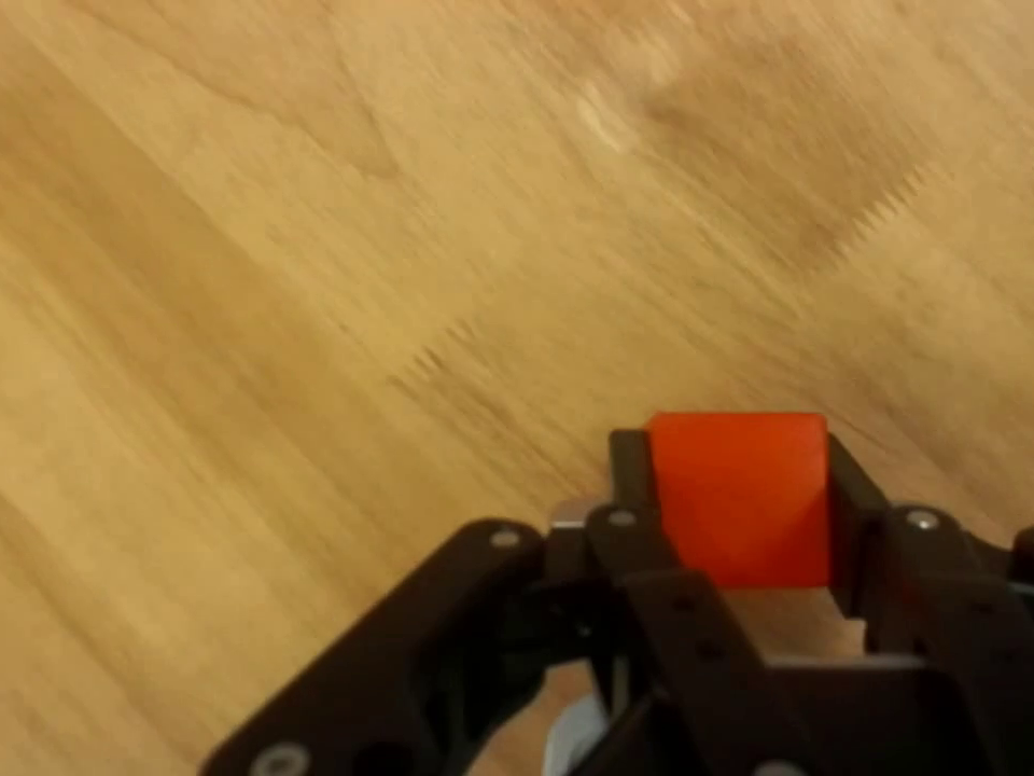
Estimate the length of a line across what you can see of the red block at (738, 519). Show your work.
Real size ≈ 3.2 cm
Edges: (738, 414), (738, 589)
Apparent size = 589 - 414 = 175 px
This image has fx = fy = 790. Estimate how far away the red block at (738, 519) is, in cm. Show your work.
Depth = focal length * real size / apparent size = 790 * 3.2 / 175 = 14.4 cm
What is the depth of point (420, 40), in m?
0.183
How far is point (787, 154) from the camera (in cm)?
18.4
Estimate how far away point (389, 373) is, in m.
0.180
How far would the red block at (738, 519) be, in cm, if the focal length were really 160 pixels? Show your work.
Depth = focal length * real size / apparent size = 160 * 3.2 / 175 = 2.9 cm
